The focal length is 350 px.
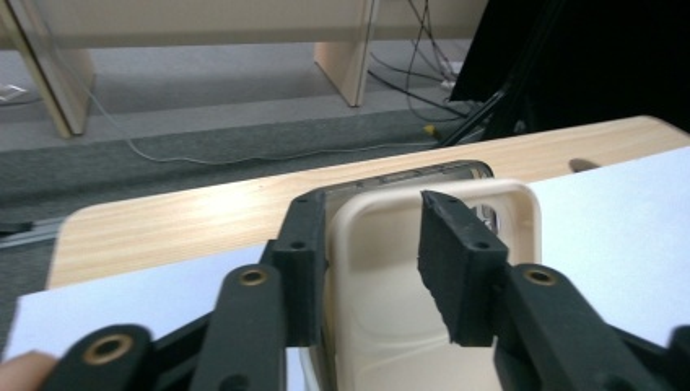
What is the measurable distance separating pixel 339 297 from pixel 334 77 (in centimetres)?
190.4

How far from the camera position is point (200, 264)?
0.824ft

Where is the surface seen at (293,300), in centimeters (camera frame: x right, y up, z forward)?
(-1.1, -2.2, 7.3)

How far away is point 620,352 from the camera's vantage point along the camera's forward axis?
49 mm

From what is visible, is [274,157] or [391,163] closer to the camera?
[391,163]

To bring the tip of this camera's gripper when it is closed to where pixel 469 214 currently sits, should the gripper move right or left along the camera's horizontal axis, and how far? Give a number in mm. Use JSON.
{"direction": "right", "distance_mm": 21}

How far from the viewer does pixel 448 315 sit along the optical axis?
8.1cm

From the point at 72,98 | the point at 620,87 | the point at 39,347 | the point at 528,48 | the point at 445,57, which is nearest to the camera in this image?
the point at 39,347

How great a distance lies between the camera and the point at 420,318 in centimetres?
11.9

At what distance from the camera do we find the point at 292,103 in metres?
1.737

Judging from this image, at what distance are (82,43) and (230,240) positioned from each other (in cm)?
134.8

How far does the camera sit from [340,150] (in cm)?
149.6

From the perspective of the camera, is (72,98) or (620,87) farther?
(72,98)

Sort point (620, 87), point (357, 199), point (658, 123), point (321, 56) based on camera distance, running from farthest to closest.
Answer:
point (321, 56) > point (620, 87) > point (658, 123) > point (357, 199)

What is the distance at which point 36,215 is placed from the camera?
3.598ft

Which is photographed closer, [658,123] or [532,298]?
[532,298]

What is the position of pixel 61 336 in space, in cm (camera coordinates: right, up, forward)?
(-16.6, -8.2, 20.4)

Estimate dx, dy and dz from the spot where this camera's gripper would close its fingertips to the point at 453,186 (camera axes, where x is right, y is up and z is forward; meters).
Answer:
(0.026, 0.010, 0.001)

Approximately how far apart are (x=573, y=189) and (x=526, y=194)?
30.1 centimetres

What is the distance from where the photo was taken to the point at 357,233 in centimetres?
9.8

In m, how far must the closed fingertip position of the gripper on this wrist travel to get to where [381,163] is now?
0.284

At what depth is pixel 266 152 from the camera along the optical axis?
4.714 ft

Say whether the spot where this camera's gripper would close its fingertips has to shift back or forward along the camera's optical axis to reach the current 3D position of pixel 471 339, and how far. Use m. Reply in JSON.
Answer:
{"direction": "back", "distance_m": 0.036}

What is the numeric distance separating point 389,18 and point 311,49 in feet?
2.875

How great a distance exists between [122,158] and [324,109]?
2.909 feet

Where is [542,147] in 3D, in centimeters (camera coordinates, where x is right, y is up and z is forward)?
(25.9, 6.3, 45.9)

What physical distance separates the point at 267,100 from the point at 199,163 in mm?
552
